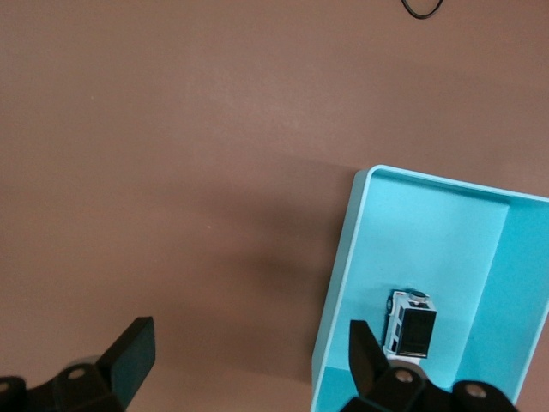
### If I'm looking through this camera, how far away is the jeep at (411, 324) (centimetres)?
Around 43.8 cm.

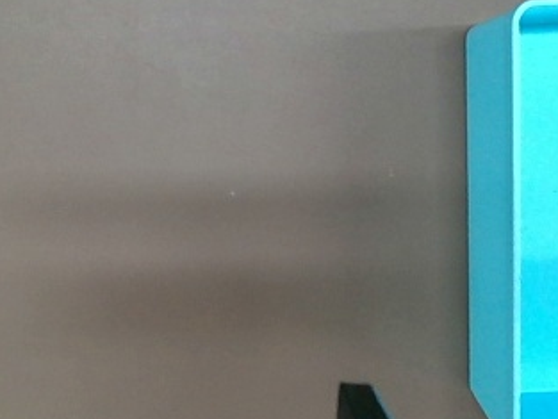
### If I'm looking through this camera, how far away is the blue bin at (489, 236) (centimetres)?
Around 53.0 cm.

